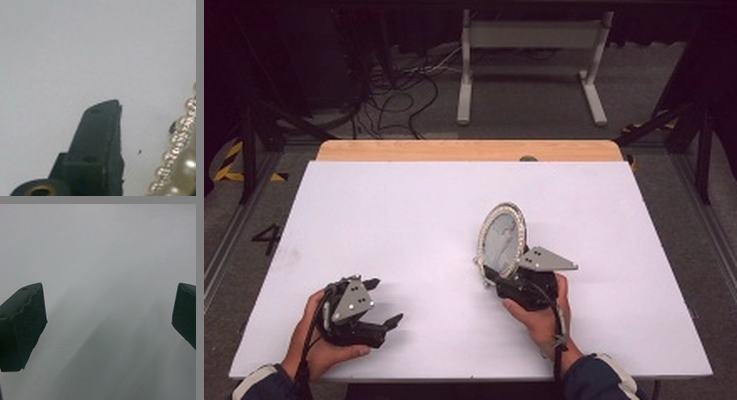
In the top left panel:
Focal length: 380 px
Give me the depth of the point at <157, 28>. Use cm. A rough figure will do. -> About 24 centimeters from the camera.
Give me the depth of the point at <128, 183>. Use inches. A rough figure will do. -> The point at <128, 183> sits about 6 inches away.
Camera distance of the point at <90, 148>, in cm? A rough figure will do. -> It's roughly 8 centimeters from the lens.
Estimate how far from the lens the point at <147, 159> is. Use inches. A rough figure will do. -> Around 6 inches.
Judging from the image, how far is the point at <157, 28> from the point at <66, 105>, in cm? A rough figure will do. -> About 8 centimeters, straight-line.
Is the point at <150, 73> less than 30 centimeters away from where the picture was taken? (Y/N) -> Y
